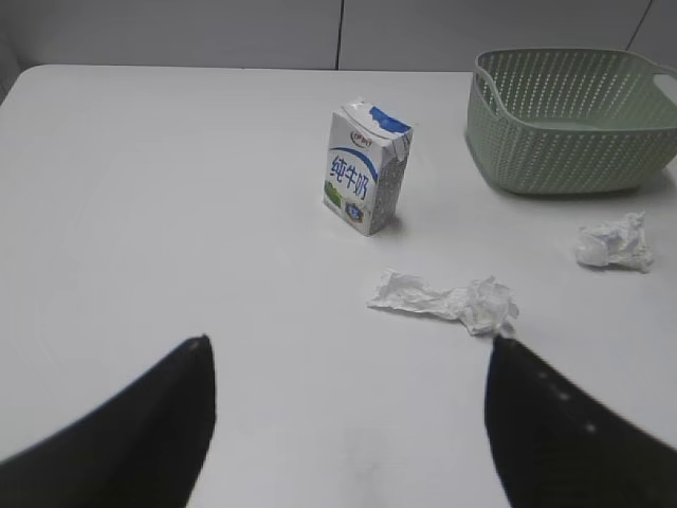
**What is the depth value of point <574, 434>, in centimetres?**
Point <574, 434> lies at roughly 8.0 cm from the camera.

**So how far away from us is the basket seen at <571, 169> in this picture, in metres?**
The camera sees the basket seen at <571, 169> at a depth of 0.483 m.

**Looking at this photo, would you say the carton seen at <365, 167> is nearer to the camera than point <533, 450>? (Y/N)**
N.

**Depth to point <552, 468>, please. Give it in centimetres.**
The z-distance from the camera to point <552, 468> is 8.7 cm.

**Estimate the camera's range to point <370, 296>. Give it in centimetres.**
Point <370, 296> lies at roughly 40.9 cm from the camera.

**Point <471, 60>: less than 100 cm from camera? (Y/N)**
Y.

